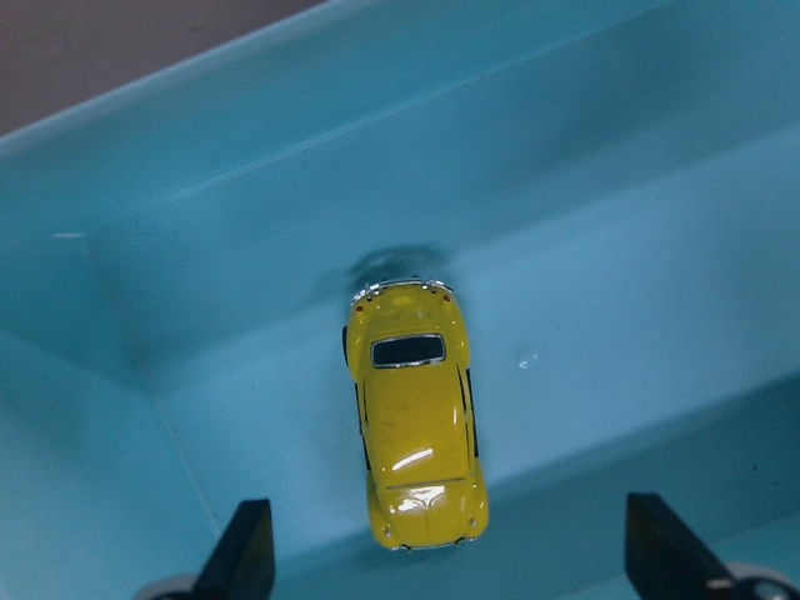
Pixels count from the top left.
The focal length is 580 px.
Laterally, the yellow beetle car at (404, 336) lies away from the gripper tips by 0.012 m left.
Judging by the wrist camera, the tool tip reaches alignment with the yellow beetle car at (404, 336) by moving up.
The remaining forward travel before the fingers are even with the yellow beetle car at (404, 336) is 0.049 m.
